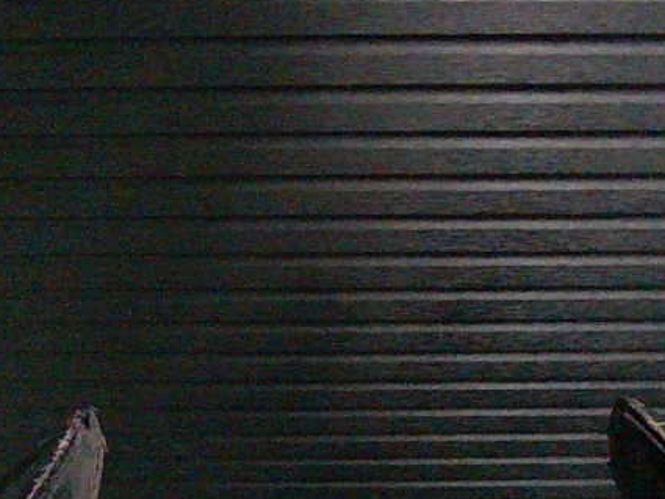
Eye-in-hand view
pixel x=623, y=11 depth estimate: 29.4cm
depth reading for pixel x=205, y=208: 32.4cm
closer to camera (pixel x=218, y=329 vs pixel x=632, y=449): pixel x=632, y=449
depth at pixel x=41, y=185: 31.3cm
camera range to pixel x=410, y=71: 29.8cm
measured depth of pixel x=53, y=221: 32.2cm
